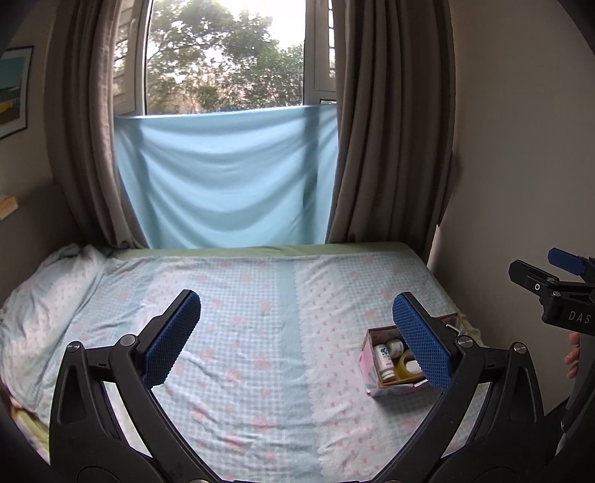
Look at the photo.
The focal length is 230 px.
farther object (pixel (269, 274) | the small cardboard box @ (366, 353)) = pixel (269, 274)
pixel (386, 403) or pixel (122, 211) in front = pixel (386, 403)
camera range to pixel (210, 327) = 0.650 m
